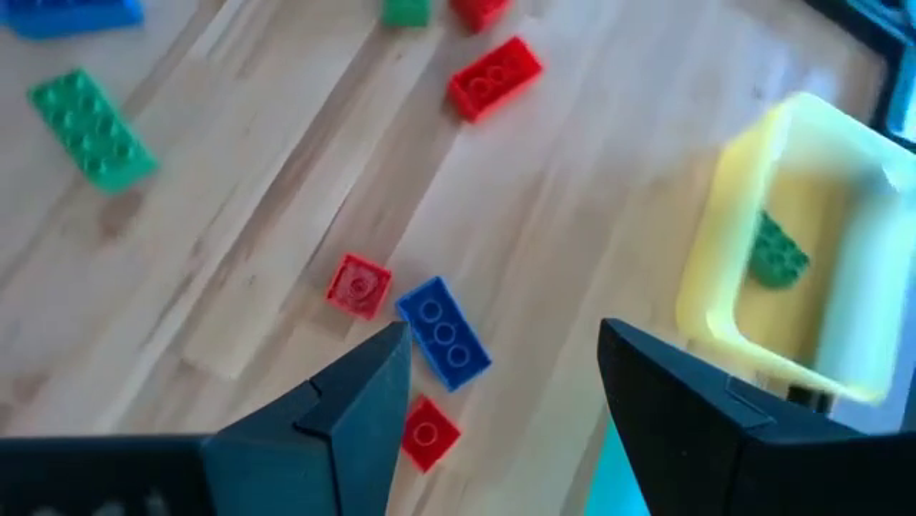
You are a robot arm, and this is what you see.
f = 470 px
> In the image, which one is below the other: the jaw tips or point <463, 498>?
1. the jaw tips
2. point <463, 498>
2
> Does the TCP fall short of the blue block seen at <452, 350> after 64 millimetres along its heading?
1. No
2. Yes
2
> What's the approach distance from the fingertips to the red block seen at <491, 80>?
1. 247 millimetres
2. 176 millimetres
1
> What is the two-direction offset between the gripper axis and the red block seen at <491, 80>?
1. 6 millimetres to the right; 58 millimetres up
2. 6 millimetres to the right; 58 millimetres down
1
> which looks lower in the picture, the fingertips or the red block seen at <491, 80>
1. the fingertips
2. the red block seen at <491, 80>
1
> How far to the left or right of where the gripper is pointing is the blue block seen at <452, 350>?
20 millimetres to the left
